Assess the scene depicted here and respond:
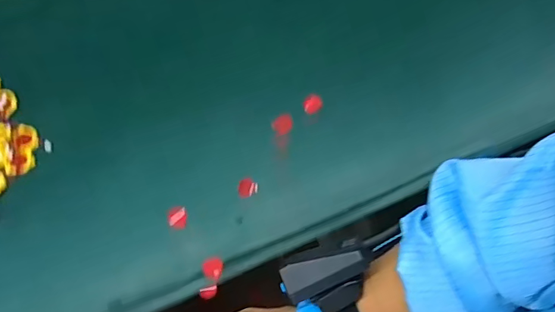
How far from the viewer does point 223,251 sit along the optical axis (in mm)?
383

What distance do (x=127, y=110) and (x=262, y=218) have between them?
172 millimetres

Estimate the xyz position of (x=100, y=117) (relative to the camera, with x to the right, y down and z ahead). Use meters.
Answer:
(-0.163, -0.036, 0.447)

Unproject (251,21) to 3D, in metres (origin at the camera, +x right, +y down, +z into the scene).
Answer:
(-0.024, -0.135, 0.465)

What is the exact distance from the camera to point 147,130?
1.455ft

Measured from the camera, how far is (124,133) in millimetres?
443

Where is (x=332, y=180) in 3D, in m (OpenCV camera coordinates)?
(0.049, 0.021, 0.391)

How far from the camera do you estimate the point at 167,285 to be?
38.1 centimetres

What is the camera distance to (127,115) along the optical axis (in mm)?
449

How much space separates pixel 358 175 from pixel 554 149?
0.528 feet

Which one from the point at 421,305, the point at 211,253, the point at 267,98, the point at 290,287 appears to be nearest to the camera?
the point at 421,305

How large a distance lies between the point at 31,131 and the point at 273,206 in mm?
234

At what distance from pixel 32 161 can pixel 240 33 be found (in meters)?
0.224

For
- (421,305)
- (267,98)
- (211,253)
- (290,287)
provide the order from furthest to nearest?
(267,98)
(211,253)
(290,287)
(421,305)

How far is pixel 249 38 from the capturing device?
18.22 inches

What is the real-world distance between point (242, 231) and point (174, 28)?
0.221 meters

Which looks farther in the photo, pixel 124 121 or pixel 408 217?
pixel 124 121

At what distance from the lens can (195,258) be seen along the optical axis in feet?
1.266

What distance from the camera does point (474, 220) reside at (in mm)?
271

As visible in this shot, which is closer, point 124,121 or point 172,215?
point 172,215

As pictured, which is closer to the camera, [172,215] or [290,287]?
[290,287]

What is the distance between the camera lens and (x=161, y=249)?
394 millimetres

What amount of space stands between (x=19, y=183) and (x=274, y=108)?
0.234 meters
